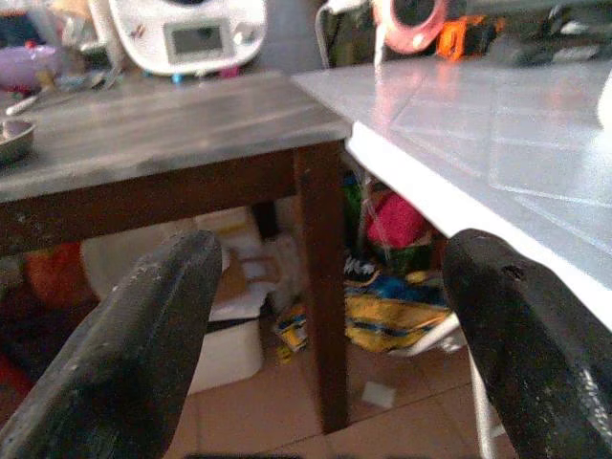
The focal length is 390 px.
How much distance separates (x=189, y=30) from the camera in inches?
28.64

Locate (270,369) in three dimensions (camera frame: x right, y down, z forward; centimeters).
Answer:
(-10.3, 36.1, 101.0)

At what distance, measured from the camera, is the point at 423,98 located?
1.692ft

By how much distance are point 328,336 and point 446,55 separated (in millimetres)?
569

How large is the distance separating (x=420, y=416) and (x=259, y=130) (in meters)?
0.749

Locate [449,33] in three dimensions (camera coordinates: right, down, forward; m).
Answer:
(0.260, -0.367, 0.703)

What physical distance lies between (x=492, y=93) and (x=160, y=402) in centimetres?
55.7

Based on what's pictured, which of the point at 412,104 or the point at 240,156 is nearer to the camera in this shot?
the point at 240,156

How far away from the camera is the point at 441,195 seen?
0.980ft

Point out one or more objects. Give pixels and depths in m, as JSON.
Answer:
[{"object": "wooden table", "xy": [173, 134], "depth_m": 0.477}, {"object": "white kitchen appliance", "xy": [186, 32], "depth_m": 0.727}]

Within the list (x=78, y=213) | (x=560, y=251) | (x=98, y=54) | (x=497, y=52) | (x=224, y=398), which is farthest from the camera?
(x=224, y=398)

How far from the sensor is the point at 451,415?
2.837 feet

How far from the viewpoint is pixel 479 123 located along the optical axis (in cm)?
41.0

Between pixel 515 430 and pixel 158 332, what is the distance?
66mm

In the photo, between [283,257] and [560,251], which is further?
[283,257]

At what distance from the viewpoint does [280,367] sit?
1.013m

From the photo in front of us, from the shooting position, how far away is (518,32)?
63.2 cm

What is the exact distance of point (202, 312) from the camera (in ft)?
0.287
